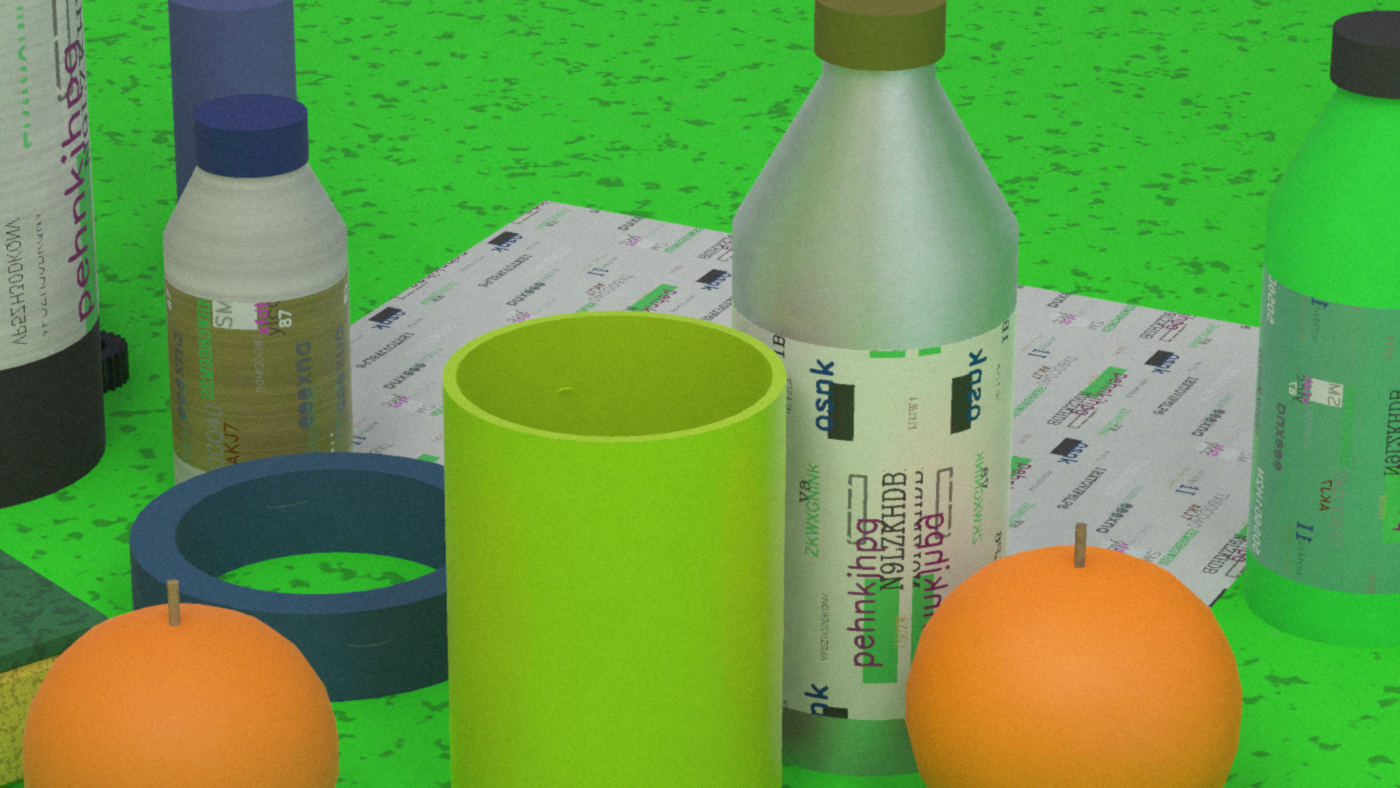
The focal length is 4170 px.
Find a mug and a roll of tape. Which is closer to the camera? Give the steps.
Mug: at (615, 554), depth ≈ 90.3 cm
Roll of tape: at (310, 521), depth ≈ 109.6 cm
Depths: 90.3 < 109.6
Closer to the camera: mug
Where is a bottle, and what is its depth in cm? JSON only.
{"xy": [879, 371], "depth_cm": 94.5}
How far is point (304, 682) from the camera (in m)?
0.91
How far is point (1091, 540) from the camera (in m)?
1.11
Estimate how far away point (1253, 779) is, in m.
0.98
